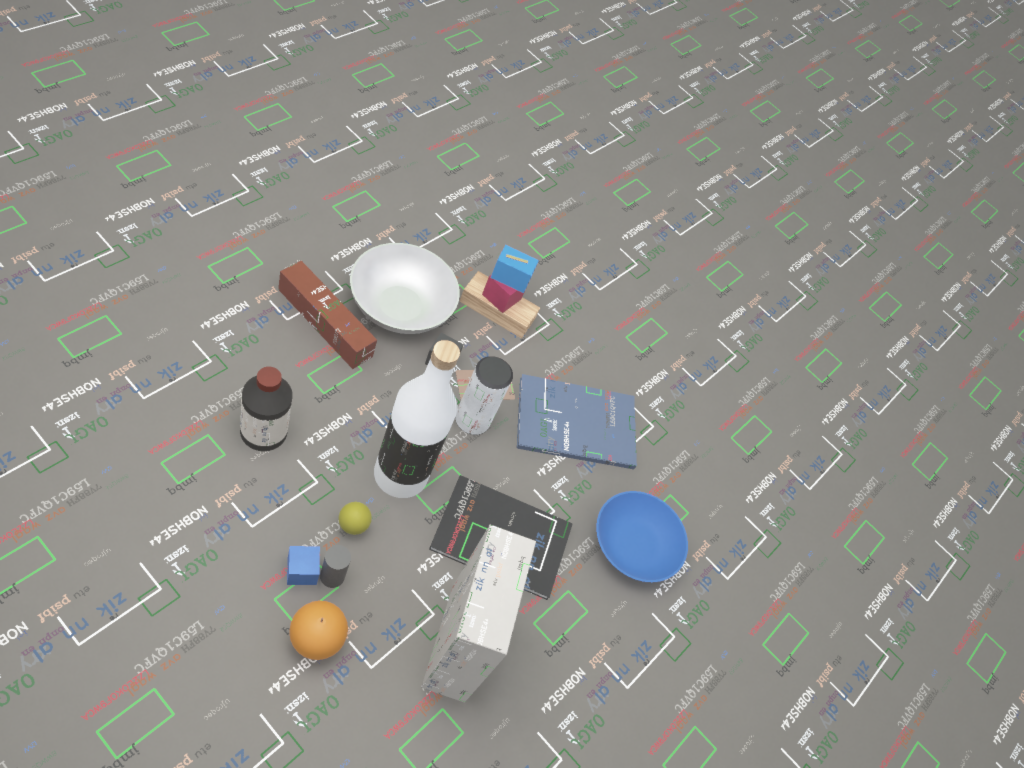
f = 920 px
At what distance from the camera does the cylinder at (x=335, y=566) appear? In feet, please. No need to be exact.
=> That's 4 feet.
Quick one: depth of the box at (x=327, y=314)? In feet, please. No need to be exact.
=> Maybe 4 feet.
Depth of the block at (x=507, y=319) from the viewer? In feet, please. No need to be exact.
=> The camera is 5 feet from the block at (x=507, y=319).
